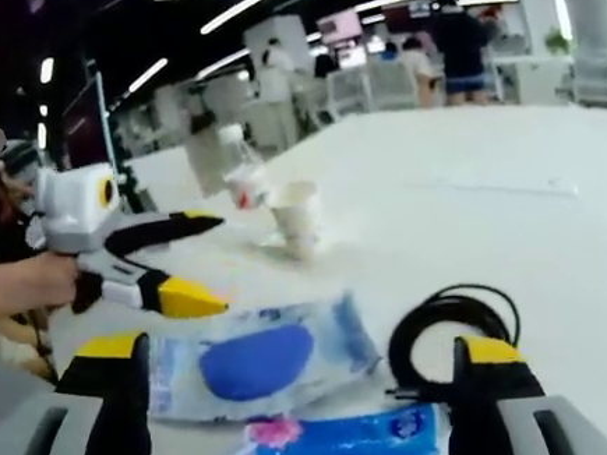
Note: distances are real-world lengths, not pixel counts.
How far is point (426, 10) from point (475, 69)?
39.99 inches

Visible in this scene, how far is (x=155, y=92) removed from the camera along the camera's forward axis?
4.318 m

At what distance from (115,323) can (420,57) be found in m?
2.697

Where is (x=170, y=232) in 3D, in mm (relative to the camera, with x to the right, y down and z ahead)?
(-138, 7, 287)

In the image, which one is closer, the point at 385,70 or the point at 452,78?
the point at 452,78

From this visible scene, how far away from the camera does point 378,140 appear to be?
73.9cm

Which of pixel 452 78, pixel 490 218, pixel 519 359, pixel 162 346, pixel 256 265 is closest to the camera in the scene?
pixel 519 359

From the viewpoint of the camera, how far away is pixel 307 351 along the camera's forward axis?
0.237 m

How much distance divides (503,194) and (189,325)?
455 millimetres

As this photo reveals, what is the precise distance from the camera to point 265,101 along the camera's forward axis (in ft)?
11.055

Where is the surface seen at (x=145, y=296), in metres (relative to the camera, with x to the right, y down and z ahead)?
(-0.116, 0.053, 0.193)

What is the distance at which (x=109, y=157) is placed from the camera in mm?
513

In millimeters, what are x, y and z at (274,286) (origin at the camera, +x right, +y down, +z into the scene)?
(-34, 71, 347)

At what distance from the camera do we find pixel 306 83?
3106mm

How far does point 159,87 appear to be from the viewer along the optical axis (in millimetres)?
4314

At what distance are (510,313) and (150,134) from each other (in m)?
5.394

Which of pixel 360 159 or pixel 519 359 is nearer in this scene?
pixel 519 359

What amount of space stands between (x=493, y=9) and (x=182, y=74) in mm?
5485

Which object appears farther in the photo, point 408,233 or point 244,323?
point 408,233

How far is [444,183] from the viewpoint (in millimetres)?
438

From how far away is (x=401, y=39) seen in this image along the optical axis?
256.8 centimetres

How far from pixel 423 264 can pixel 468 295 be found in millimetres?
68

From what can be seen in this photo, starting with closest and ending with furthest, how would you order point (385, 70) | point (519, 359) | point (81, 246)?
point (519, 359) < point (81, 246) < point (385, 70)
